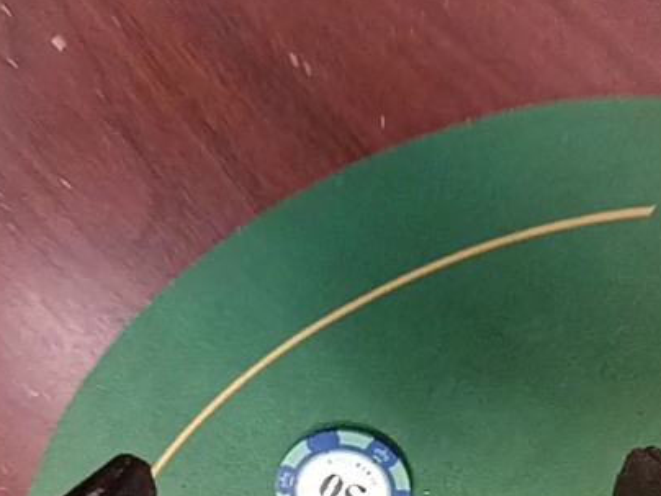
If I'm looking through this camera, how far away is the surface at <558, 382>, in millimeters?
153
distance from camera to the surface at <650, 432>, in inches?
5.9
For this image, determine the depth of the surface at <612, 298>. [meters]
0.152
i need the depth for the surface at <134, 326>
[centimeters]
16.7
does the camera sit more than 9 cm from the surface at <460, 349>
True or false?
True.
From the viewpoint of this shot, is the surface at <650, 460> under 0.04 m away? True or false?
False.
